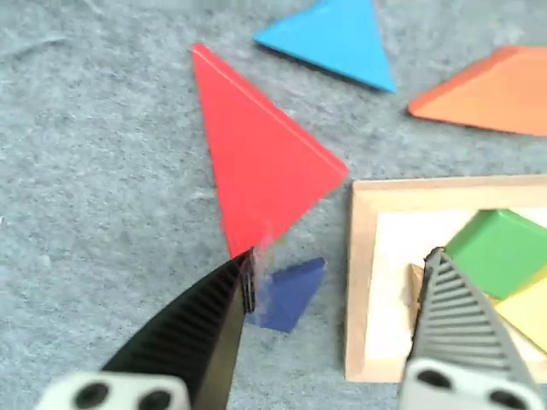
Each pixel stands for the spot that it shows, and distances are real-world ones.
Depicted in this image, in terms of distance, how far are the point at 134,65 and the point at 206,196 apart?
0.183ft

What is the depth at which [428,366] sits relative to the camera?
0.074 metres

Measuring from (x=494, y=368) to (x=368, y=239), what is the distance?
0.082m

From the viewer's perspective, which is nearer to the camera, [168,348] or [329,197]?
[168,348]

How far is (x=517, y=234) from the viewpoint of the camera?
0.148 m

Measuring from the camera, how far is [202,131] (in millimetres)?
144

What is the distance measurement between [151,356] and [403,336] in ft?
0.491

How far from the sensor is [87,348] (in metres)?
0.223

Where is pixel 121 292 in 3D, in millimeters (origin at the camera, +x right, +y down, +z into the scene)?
(-76, 44, 196)

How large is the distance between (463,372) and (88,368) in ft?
0.747

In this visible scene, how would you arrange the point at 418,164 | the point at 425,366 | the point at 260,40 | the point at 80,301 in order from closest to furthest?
the point at 425,366 → the point at 260,40 → the point at 418,164 → the point at 80,301

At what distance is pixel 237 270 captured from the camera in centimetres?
11.9

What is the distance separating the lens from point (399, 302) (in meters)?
0.184

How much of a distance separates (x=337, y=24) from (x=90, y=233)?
136mm

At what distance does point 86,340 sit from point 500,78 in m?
0.232

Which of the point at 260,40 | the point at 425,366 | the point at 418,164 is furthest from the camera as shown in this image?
the point at 418,164

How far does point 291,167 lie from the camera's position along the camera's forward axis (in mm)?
140

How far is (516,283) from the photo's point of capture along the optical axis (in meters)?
0.162

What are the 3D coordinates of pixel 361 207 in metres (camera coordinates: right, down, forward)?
(0.034, 0.001, 0.148)

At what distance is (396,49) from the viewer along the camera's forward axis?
0.124 m

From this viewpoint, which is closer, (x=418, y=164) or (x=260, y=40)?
(x=260, y=40)

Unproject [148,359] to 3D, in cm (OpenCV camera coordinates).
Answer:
(-2.7, 3.3, 8.3)
